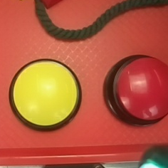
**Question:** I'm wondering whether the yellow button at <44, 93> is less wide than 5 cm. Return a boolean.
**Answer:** False

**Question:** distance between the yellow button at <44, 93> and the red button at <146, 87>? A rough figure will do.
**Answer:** 12 cm.

